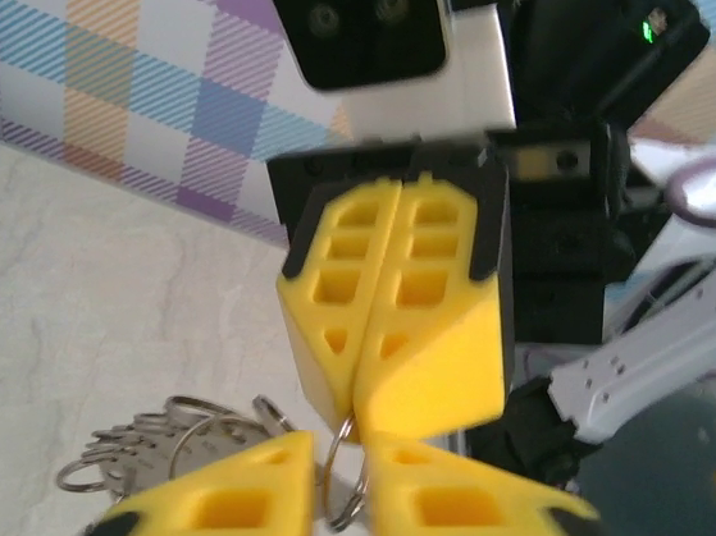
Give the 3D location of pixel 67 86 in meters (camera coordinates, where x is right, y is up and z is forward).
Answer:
(-0.394, 0.247, 0.660)

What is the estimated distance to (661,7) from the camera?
0.174m

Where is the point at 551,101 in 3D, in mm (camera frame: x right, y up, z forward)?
(74, 64, 194)

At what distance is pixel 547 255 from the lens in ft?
0.502

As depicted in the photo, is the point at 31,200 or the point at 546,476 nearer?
the point at 546,476

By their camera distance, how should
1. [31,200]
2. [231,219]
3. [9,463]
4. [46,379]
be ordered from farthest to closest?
[231,219] > [31,200] > [46,379] > [9,463]

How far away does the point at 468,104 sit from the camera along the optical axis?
5.70 inches

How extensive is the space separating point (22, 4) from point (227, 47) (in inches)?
10.11

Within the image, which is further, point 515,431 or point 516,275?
point 515,431

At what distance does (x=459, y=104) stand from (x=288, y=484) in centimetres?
11.5

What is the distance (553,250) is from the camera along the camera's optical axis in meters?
0.152

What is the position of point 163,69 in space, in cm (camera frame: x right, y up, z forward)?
(-25.1, 25.6, 63.6)

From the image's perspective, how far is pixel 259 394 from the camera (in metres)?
0.533

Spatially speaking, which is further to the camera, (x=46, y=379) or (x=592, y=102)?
(x=46, y=379)

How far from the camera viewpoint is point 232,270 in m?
0.645

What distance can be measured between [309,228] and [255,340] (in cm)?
47.5

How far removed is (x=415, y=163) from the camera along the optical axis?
136mm

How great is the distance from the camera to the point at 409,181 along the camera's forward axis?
132mm

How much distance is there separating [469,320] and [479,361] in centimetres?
1.0

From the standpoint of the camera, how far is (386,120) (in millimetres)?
154

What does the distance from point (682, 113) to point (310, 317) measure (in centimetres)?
69.0

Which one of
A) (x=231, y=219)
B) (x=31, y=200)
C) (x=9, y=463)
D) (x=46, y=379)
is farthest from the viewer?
(x=231, y=219)

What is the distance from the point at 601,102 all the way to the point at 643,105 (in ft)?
0.104
